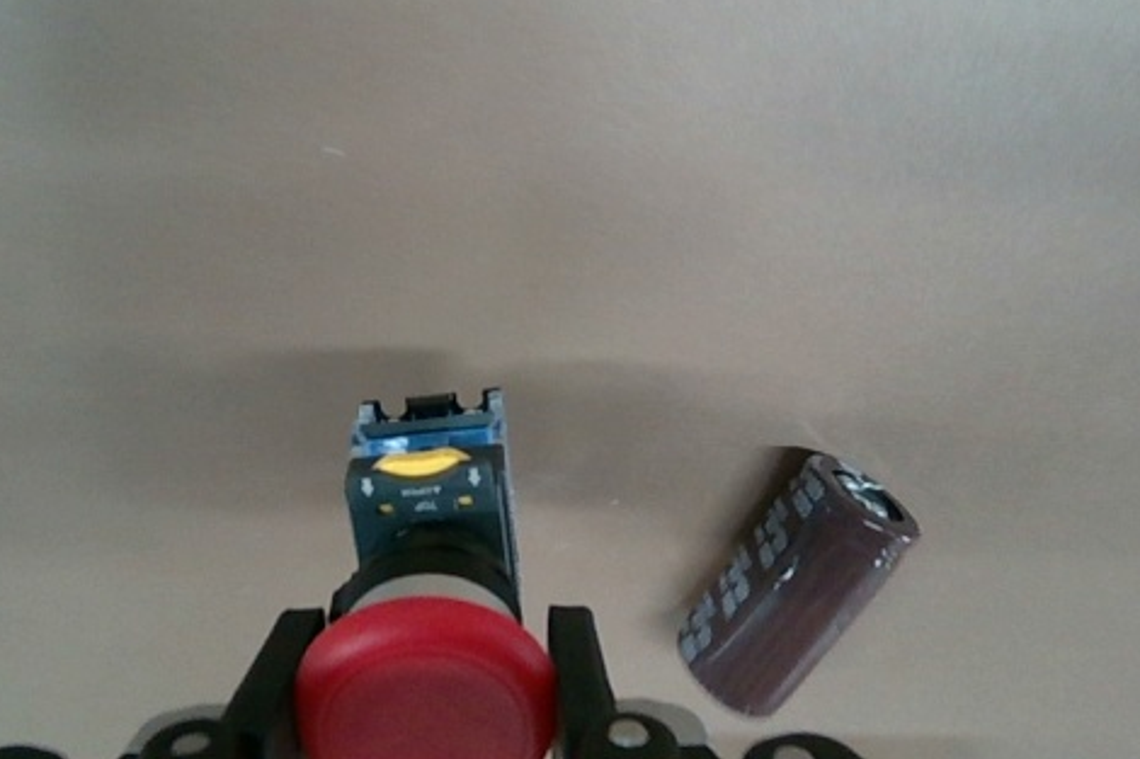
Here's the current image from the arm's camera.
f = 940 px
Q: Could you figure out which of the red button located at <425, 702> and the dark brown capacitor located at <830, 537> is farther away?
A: Farther: the dark brown capacitor
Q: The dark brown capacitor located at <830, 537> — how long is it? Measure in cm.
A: close to 6.5 centimetres
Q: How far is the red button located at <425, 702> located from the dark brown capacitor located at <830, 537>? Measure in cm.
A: Looks like 12.1 centimetres.
